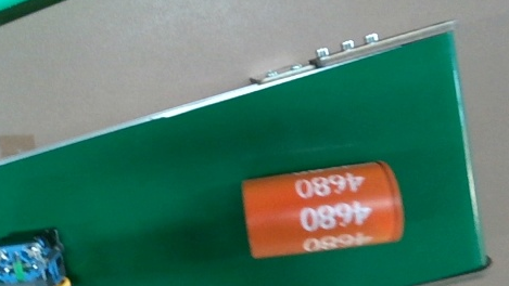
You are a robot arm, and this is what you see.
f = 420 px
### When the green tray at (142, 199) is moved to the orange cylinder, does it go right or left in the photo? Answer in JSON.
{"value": "right"}

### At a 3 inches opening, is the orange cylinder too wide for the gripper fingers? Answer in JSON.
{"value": false}

